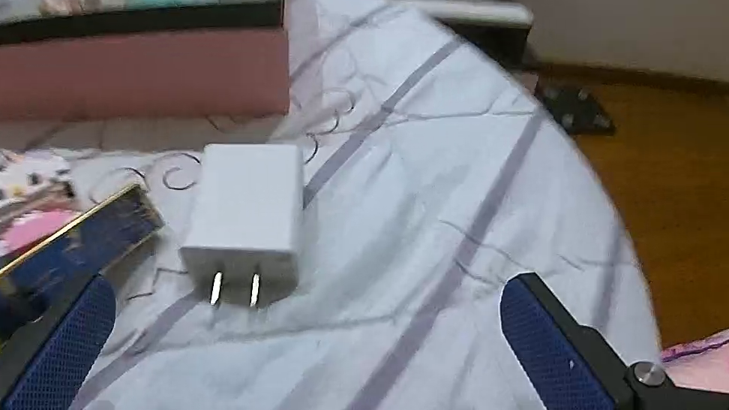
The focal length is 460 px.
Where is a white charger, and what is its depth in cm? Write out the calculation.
Position in the image: (244, 226)
Edges: (190, 220), (299, 226)
Apparent span = sqrt((299 - 190)^2 + (226 - 220)^2) = 109 px
Actual span ≈ 3.6 cm
Depth = focal length * actual span / apparent span = 460 * 3.6 / 109 = 15.2 cm
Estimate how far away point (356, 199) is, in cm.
17.9
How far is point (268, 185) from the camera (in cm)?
16.1
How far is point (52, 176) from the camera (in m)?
0.16
